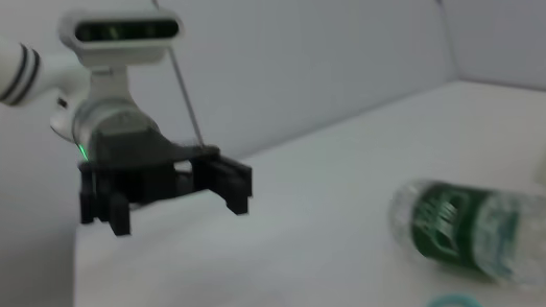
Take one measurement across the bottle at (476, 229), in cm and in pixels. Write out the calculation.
Actual size ≈ 6.5 cm
Edges: (470, 272), (483, 188)
Size in the image = sqrt((483 - 470)^2 + (272 - 188)^2) = 85 px
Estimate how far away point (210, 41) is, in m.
0.891
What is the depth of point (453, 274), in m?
0.493
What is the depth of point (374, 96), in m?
0.948
